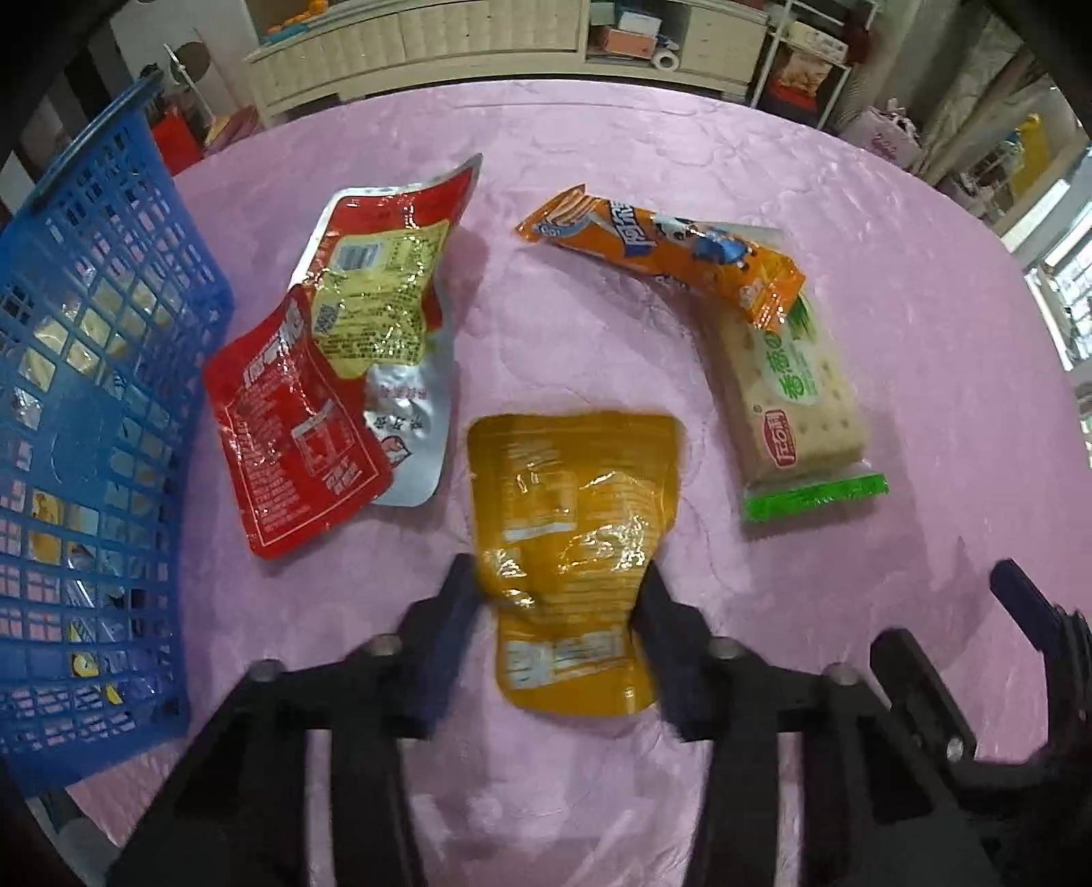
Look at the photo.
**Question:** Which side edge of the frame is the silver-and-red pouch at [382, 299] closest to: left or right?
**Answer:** Left.

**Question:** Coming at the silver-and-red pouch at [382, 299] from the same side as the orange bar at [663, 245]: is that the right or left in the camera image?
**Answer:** Right.

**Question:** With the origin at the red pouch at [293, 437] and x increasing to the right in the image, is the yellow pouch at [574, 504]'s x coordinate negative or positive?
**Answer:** Positive.

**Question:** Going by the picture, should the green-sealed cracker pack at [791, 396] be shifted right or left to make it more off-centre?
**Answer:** Right.

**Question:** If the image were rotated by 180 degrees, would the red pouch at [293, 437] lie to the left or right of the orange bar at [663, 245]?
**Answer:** Right.

